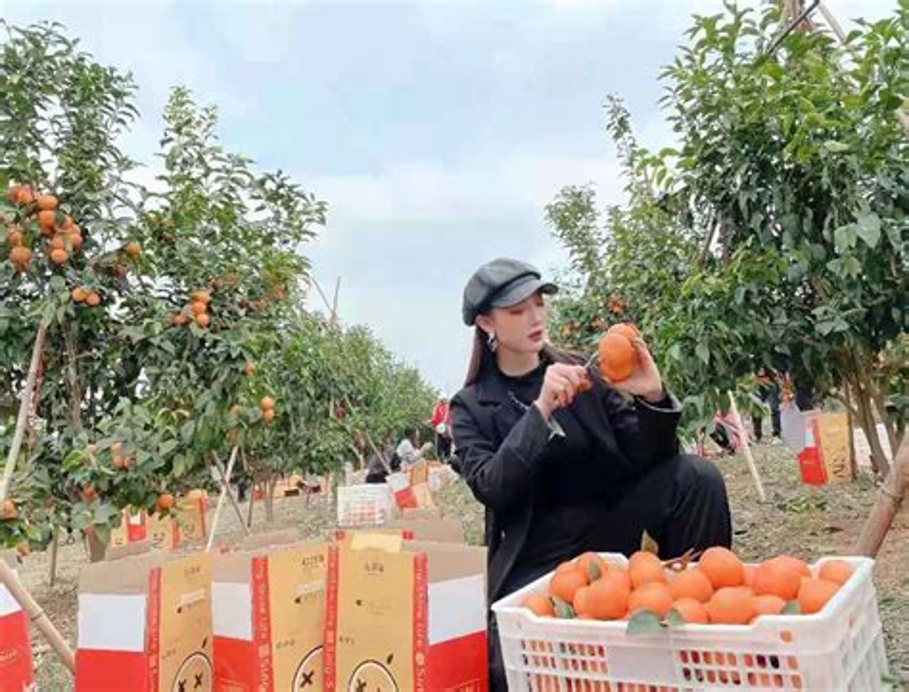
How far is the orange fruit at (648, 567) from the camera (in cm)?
121.9
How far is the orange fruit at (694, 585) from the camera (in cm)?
114.7
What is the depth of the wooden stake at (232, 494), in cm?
423.2
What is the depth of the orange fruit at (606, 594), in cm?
114.9
